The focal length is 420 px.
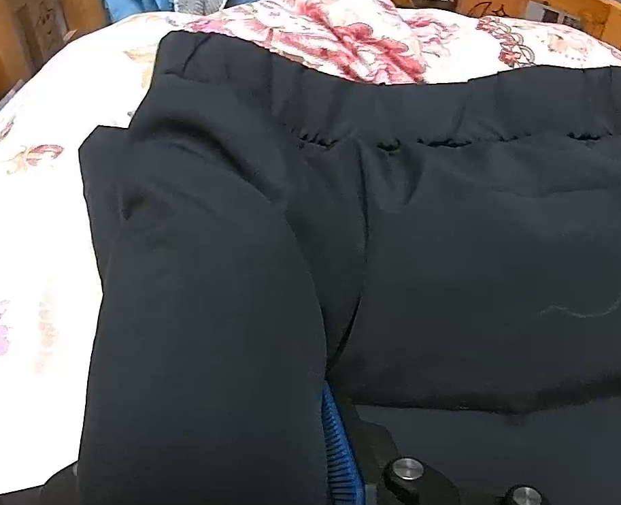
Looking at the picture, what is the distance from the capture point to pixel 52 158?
248mm

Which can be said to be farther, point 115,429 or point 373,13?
point 373,13

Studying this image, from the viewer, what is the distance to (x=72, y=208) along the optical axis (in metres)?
0.216

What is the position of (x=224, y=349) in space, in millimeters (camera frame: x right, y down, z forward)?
(-17, 20, 82)

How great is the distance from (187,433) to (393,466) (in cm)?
4.1

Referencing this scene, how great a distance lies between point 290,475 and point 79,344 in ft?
0.460

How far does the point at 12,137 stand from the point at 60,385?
23.8cm

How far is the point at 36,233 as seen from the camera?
206mm

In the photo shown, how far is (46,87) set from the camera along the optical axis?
0.316 m

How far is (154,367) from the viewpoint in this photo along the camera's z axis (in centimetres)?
7.5

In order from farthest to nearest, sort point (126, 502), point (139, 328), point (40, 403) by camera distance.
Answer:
point (40, 403) > point (139, 328) > point (126, 502)

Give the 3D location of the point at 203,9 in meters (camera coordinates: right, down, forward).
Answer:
(-0.175, -0.442, 0.634)

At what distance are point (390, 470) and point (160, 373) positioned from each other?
0.050 metres

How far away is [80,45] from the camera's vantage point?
0.369 metres

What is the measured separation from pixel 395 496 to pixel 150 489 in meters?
0.045

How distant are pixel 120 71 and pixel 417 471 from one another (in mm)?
367

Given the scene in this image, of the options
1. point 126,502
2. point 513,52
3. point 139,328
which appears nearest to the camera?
point 126,502

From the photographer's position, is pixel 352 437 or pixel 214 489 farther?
pixel 352 437

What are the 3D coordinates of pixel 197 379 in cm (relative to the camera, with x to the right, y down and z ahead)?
(-2.1, 2.5, 7.5)

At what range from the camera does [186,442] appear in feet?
0.214

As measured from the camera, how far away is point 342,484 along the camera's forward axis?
7.2 centimetres

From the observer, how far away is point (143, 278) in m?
0.092

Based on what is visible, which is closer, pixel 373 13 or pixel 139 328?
pixel 139 328
